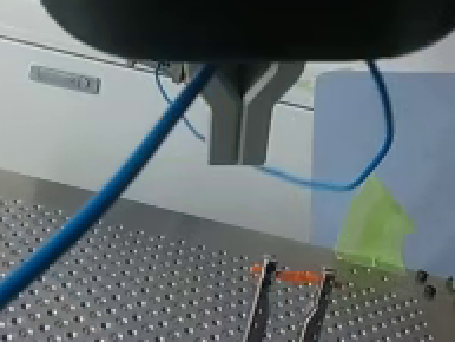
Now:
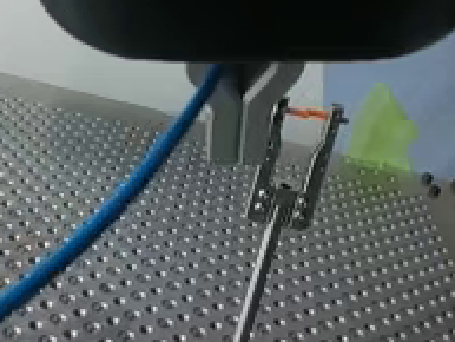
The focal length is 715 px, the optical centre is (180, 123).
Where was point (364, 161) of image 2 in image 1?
[356, 258]
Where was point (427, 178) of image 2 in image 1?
[422, 276]
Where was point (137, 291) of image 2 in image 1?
out of view
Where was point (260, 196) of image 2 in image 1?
out of view
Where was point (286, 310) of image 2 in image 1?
out of view
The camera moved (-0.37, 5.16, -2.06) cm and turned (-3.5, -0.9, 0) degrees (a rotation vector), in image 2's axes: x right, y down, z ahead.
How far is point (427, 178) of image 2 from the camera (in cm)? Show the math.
In image 1: (422, 276)
Lens distortion: small
Corrected for the turn = (422, 276) rotated by (3.5, 0.9, 0) degrees = (432, 232)
Shift in y = 232 - 178 = 54 px
Pixels from centre = 232 - 123 = 109 px
Depth = (focal length * move down - pixels from centre * move ahead) / shift = (715 * 5.16 - 109 * (-2.06)) / 54 = (3689.4 - (-224.54)) / 54 = 3913.94 / 54 = 72.5 cm
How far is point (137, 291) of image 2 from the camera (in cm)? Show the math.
In image 1: out of view, so can't triangulate
Depth by eye: about 45.0 cm
